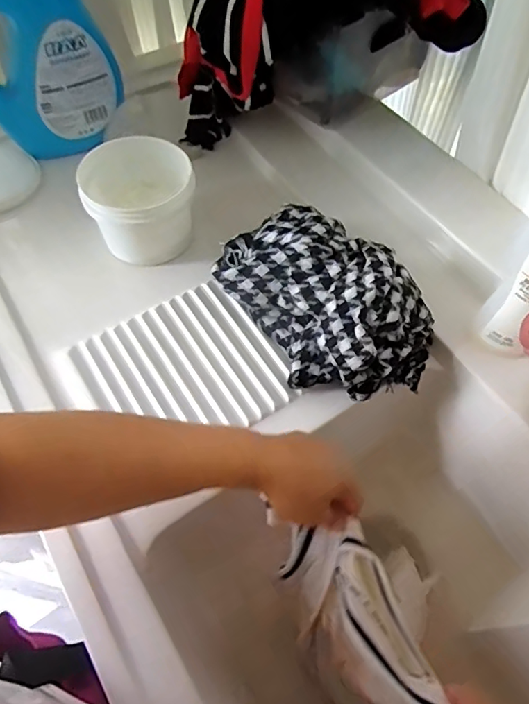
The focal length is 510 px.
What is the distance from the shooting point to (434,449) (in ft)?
2.006

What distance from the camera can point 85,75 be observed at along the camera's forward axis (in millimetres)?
662

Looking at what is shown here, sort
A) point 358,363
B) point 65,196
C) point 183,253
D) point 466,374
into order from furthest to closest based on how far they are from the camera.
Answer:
point 65,196 > point 183,253 > point 466,374 > point 358,363

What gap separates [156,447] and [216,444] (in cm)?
4.2

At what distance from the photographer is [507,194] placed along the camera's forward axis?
0.607 meters

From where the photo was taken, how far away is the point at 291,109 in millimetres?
694

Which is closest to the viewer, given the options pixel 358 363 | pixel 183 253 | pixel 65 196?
pixel 358 363

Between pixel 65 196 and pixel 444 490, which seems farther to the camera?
pixel 65 196

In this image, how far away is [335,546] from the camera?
1.472 ft

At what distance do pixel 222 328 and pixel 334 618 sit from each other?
341 millimetres

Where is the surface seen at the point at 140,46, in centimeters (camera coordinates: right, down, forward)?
(-19.9, -49.7, 83.4)

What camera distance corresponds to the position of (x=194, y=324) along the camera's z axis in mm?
620

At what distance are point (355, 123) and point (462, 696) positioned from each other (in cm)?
64.4

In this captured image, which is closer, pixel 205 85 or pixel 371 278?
pixel 371 278

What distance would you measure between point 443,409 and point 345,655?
27.0cm

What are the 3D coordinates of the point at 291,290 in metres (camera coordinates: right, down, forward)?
(0.028, -0.063, 0.528)

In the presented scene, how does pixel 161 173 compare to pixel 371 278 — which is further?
pixel 161 173

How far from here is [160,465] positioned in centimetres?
36.7

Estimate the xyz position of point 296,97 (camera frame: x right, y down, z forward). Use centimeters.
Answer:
(4.3, -33.9, 67.5)

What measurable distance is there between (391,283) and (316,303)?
76mm

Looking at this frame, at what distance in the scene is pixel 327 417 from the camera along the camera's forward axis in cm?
53.0

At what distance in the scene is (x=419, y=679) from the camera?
407mm

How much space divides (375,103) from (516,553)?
1.960ft
